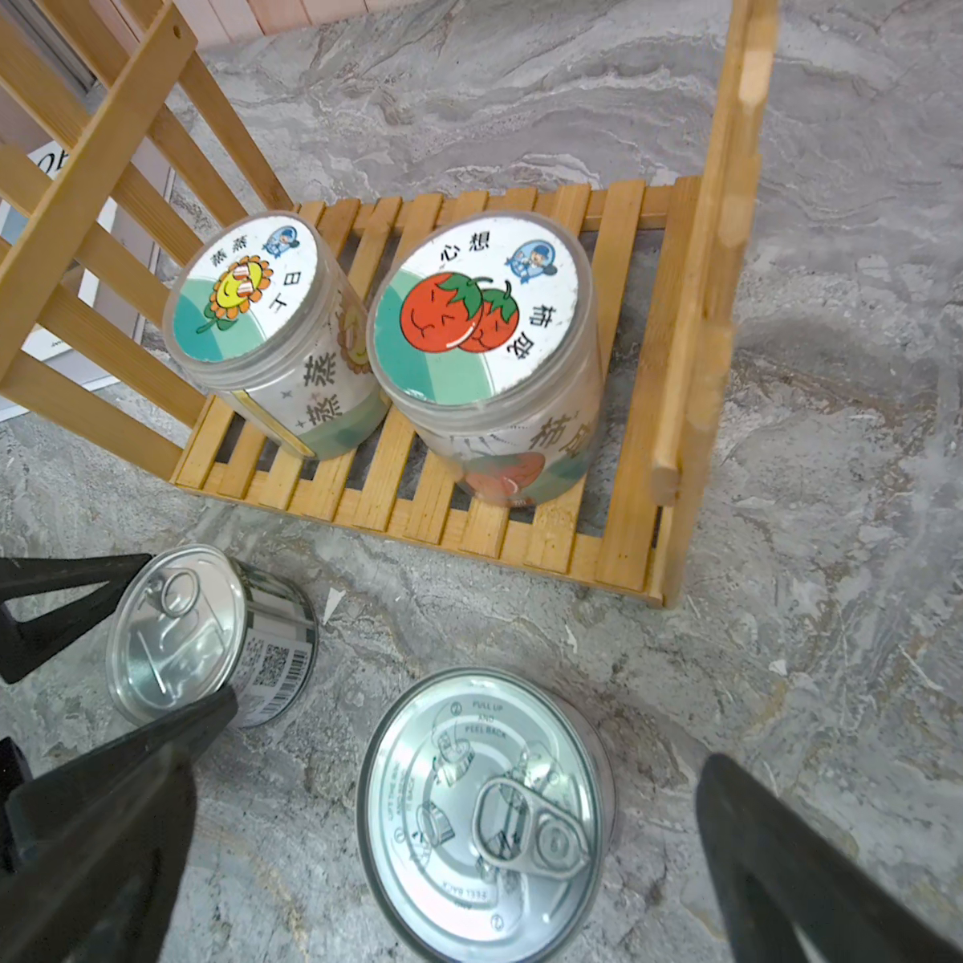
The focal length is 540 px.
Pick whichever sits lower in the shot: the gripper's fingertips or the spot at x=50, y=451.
the gripper's fingertips
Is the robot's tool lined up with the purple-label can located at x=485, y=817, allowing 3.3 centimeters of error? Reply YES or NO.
NO
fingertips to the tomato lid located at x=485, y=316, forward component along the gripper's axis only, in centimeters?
13.0 centimeters
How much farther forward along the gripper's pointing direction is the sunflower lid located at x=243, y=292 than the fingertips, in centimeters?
18.3 centimeters
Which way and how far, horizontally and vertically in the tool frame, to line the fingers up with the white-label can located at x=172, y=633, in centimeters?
left by 12.6 centimeters; down by 8.3 centimeters
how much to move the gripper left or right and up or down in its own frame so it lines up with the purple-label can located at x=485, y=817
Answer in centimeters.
right by 1.1 centimeters; down by 6.8 centimeters
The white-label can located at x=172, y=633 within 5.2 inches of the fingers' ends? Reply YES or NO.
NO
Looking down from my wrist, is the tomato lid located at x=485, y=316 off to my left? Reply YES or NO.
NO
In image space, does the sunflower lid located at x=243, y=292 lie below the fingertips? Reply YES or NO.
NO
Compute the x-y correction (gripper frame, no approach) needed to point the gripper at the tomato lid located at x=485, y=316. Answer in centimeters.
right by 1.3 centimeters; up by 5.0 centimeters
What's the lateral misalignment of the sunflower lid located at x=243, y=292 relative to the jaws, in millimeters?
left by 90 millimeters
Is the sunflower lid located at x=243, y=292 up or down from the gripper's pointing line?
up
